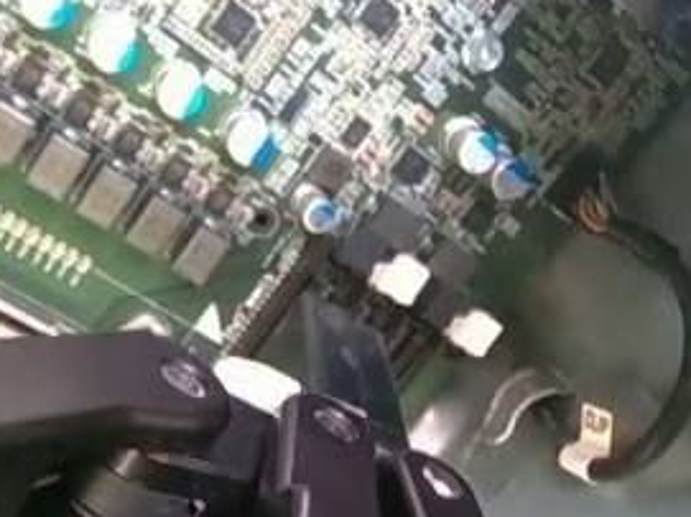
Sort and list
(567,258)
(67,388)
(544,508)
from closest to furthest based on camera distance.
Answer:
(67,388) → (544,508) → (567,258)

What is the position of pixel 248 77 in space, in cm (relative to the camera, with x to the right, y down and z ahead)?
(-1.8, -3.2, 18.6)

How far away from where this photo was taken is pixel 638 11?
0.577 ft

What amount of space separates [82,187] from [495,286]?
8.8 cm

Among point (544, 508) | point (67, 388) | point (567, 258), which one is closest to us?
point (67, 388)

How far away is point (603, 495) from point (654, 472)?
11 mm

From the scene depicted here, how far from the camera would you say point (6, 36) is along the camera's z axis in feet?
0.565

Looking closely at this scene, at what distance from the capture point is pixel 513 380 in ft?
0.674

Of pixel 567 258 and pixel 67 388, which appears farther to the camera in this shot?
pixel 567 258

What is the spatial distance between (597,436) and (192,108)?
92 millimetres

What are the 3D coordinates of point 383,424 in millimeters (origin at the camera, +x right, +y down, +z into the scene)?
(5, 22, 133)

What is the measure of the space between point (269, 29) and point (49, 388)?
0.106 m

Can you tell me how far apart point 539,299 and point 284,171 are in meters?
0.061

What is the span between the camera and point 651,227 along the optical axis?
0.644ft

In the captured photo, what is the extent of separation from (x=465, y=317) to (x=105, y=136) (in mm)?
76

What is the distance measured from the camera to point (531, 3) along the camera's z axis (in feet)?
0.642

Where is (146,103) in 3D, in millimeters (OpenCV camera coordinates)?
(-36, -27, 183)

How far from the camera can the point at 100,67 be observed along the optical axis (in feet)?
0.563

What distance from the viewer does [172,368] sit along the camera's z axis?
0.111 m

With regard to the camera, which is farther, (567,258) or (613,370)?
(567,258)

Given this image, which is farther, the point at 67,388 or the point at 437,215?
the point at 437,215

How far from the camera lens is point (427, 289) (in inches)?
7.58

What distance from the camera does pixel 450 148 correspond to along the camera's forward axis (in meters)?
0.200
